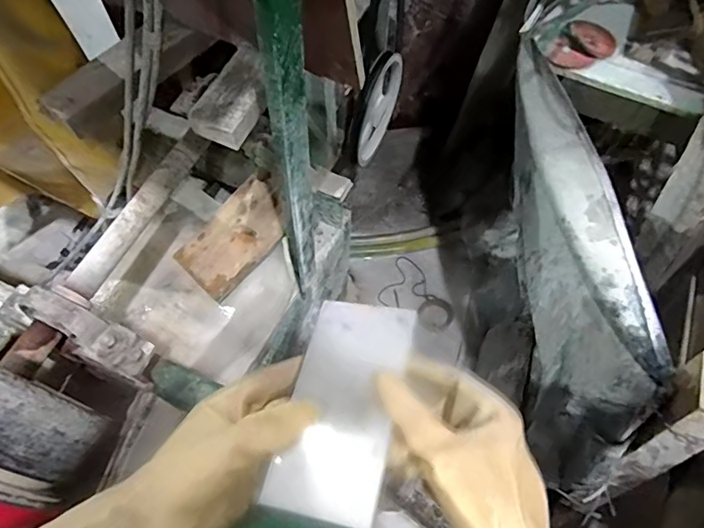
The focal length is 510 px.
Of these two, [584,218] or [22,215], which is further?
[22,215]

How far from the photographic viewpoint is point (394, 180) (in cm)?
152.8

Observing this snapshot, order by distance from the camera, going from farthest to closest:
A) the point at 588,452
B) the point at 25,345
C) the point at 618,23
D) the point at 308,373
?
1. the point at 618,23
2. the point at 588,452
3. the point at 25,345
4. the point at 308,373

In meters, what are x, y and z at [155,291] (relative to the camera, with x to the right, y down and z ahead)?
(-0.353, 0.049, 0.920)

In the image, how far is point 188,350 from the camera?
869 millimetres

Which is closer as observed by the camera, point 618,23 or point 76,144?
point 76,144

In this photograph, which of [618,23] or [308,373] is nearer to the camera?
[308,373]

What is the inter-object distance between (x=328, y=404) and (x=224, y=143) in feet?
1.368

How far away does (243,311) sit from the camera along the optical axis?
2.978ft

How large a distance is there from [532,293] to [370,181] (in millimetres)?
646

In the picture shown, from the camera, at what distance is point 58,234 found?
1.370 m

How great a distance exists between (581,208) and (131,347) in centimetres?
67.5

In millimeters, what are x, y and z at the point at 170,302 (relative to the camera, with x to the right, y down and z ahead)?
(-325, 69, 916)

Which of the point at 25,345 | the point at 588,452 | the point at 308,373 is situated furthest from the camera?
the point at 588,452

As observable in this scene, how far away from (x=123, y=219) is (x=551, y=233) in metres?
0.706

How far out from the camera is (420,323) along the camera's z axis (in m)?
1.344

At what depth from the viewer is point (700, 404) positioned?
530mm

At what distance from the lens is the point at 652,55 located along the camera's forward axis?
31.89 inches

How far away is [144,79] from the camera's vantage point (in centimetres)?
55.8

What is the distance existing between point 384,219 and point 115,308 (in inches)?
31.79

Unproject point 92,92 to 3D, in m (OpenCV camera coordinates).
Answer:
(-0.338, -0.225, 0.668)

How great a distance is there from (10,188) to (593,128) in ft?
4.815

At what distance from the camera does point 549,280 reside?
942 millimetres
